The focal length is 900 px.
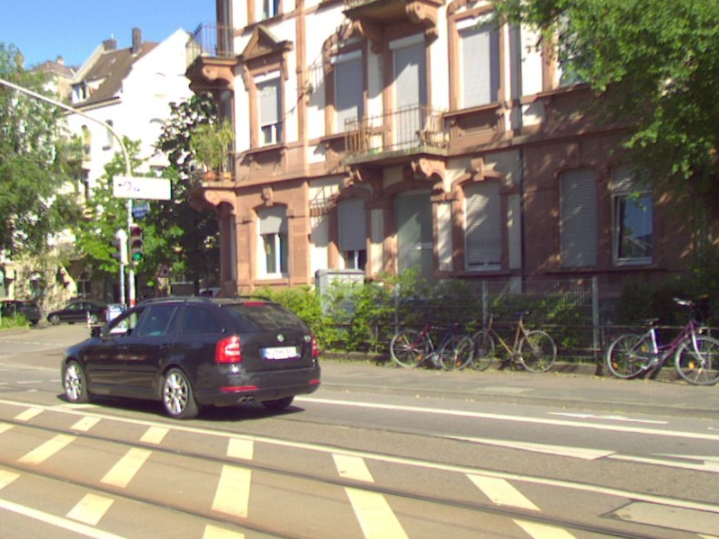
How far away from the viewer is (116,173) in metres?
57.7

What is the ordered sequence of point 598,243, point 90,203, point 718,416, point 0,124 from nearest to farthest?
point 718,416, point 598,243, point 0,124, point 90,203

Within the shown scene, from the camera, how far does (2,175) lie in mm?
39472

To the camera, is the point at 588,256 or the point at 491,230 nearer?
the point at 588,256

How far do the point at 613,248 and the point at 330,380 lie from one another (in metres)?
10.9

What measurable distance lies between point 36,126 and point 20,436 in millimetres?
34725

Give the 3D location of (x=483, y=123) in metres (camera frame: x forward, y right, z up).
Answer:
(21.33, 2.81, 3.28)

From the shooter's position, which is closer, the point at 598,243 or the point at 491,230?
the point at 598,243

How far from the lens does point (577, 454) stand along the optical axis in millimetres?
8441

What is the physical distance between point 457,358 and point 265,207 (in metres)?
11.4

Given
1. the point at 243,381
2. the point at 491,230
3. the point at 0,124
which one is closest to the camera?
the point at 243,381

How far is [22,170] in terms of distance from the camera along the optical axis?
38287 millimetres

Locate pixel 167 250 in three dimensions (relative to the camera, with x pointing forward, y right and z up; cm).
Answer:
(3266, -712, 67)

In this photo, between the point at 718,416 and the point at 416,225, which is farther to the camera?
the point at 416,225

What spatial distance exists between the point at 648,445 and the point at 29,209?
33.6m

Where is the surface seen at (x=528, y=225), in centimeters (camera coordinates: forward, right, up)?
(2035, 368, 93)

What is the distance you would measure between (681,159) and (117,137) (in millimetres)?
56560

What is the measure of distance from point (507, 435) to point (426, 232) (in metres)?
13.2

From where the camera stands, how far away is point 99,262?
5602 cm

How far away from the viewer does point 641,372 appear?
13.8m

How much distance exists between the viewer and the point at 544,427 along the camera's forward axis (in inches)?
404

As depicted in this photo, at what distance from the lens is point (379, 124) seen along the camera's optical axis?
2228 cm

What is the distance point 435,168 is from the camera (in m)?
21.8
